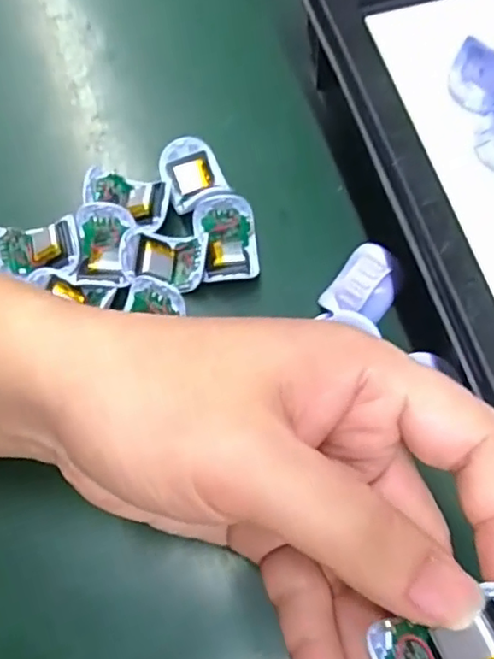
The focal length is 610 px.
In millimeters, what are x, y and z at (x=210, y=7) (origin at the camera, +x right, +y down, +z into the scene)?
(-21, -188, 377)

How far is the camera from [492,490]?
0.158 meters

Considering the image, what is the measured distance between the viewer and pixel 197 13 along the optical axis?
1.235 feet

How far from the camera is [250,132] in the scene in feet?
1.133

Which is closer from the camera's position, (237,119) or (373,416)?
(373,416)

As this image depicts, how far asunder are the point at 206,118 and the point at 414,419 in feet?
0.797

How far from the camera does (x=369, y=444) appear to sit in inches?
6.58

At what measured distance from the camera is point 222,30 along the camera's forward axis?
1.193 ft

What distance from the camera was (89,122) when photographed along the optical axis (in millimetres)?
351

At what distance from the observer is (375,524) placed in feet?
0.462

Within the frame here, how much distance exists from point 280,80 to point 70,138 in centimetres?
12.0

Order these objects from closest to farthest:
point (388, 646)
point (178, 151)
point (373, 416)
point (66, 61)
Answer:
1. point (388, 646)
2. point (373, 416)
3. point (178, 151)
4. point (66, 61)

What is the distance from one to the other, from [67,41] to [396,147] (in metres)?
0.226

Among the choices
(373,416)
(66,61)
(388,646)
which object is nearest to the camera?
(388,646)

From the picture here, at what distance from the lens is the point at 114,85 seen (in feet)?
1.179

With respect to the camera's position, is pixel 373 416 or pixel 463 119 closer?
pixel 373 416

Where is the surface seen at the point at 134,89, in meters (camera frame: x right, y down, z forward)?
(-0.063, -0.134, 0.358)

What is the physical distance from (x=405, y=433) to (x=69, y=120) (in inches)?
10.80

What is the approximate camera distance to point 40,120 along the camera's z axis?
352mm

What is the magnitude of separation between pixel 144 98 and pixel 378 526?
291 mm

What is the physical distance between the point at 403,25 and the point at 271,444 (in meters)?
0.318

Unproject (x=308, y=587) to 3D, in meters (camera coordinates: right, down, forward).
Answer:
(0.017, 0.072, 0.163)
